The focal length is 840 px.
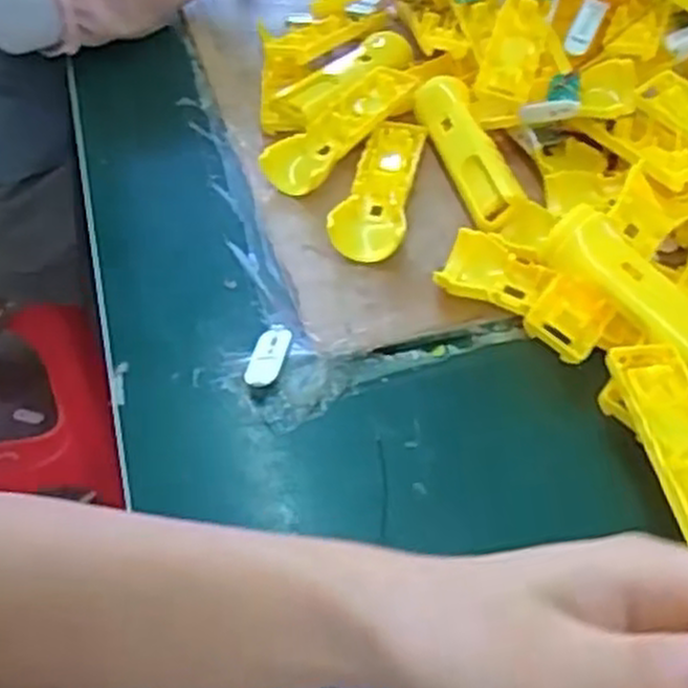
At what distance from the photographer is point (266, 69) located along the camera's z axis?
72.2 cm

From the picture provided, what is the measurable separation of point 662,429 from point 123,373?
0.313 meters

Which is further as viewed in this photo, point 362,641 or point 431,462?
point 431,462

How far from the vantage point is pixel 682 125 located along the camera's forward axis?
1.843 ft

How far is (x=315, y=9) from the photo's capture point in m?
0.818

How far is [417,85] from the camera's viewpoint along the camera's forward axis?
690 millimetres

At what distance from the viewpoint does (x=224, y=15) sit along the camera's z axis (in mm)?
896

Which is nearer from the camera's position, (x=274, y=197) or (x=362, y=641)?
(x=362, y=641)

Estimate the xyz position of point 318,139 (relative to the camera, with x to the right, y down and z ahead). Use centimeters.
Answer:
(-1.9, -16.1, 65.3)

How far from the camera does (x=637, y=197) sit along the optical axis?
0.539 m

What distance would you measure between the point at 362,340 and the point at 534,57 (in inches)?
11.11

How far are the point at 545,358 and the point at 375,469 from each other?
130mm

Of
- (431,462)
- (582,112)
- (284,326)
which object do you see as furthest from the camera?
(582,112)

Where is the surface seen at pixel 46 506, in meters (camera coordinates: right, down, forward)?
(-0.112, 0.060, 0.351)

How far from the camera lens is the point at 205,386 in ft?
1.712

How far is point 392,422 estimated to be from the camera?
19.54 inches

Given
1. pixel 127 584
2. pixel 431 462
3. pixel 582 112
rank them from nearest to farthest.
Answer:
pixel 127 584 → pixel 431 462 → pixel 582 112

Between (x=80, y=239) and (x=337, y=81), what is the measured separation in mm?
350

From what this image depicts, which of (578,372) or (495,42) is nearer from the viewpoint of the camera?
(578,372)

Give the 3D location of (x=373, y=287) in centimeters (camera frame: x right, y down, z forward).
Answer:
(2.1, -3.9, 56.3)

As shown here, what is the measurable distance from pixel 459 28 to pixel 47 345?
0.633m

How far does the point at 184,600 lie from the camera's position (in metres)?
0.302

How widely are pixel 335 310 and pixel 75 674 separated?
0.886ft
